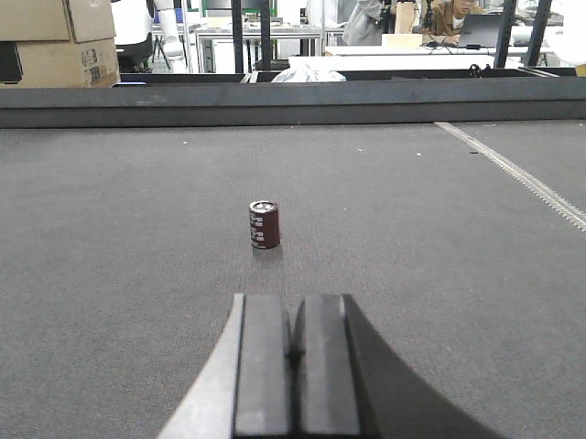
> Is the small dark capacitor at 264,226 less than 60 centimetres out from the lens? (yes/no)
yes
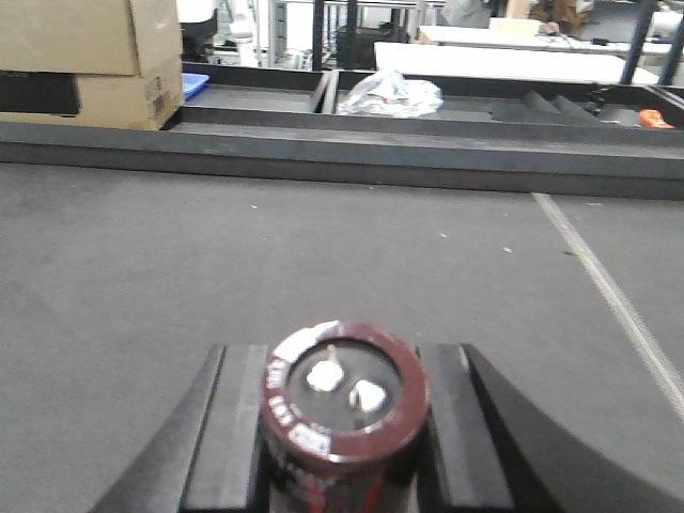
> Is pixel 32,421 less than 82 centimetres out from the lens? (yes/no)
yes
